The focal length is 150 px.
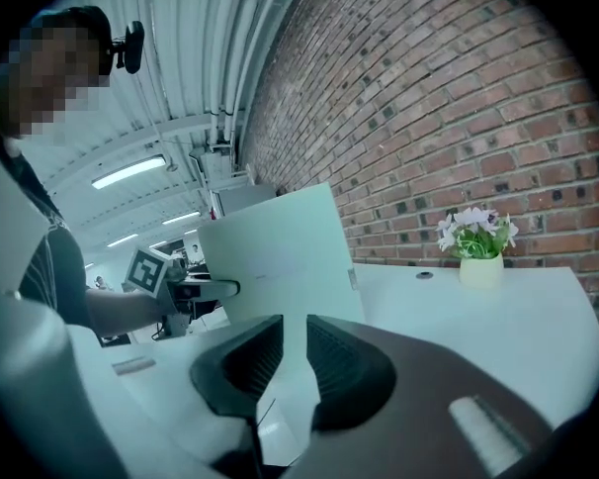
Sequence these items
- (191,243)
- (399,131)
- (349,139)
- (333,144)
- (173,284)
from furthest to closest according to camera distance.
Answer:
(191,243) > (333,144) > (349,139) > (399,131) > (173,284)

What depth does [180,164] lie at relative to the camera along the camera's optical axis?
2.25m

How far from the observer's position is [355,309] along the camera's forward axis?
9.49 inches

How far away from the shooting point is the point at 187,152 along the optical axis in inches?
81.08

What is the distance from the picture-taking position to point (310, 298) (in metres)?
0.24

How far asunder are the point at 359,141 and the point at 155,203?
441.5cm

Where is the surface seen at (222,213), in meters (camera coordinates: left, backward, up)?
(0.608, -1.102, 0.211)

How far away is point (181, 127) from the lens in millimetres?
1338

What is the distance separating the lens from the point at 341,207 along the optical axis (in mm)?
800

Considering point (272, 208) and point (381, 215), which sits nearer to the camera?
point (272, 208)

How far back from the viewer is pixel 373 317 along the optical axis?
348 mm

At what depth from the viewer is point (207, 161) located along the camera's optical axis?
2.14m

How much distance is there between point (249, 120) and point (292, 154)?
3.686ft

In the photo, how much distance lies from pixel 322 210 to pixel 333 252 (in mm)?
70

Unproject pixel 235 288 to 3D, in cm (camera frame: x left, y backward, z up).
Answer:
(10.7, -23.3, -8.3)

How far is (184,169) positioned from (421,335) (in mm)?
3800

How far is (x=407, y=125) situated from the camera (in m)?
0.38

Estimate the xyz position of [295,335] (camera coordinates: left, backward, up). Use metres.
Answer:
(0.007, -0.244, -0.175)

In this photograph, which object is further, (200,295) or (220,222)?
(220,222)

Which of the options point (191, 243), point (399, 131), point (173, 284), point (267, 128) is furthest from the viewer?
point (191, 243)

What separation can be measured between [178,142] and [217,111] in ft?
3.80

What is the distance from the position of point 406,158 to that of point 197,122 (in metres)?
2.34

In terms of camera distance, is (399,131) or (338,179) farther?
(338,179)
